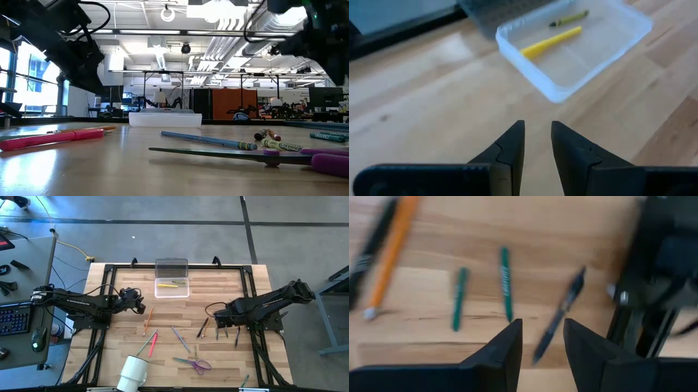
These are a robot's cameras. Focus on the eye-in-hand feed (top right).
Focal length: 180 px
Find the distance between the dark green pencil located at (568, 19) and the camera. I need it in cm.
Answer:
Roughly 30.6 cm
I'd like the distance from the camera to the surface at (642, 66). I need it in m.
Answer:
Roughly 0.268 m
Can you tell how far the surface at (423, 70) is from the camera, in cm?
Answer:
Roughly 24.0 cm
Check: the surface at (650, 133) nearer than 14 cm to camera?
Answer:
No
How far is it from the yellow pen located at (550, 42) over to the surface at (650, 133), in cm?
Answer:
Roughly 18.1 cm
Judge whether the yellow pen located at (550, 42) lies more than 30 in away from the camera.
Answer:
No
